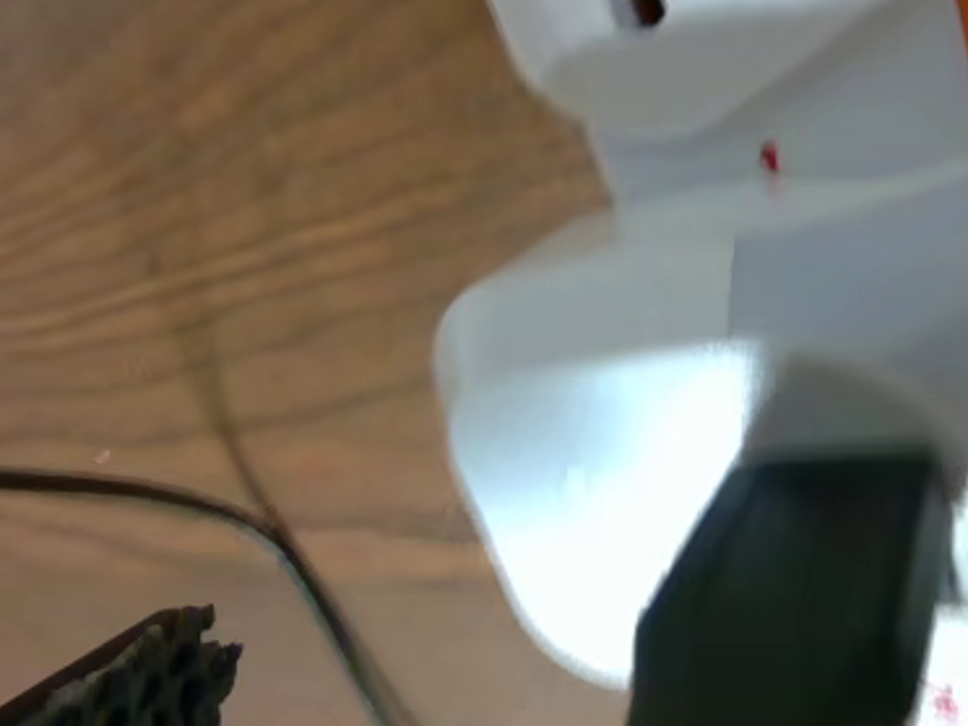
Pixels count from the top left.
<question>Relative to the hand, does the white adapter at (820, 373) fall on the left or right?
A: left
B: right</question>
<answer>B</answer>
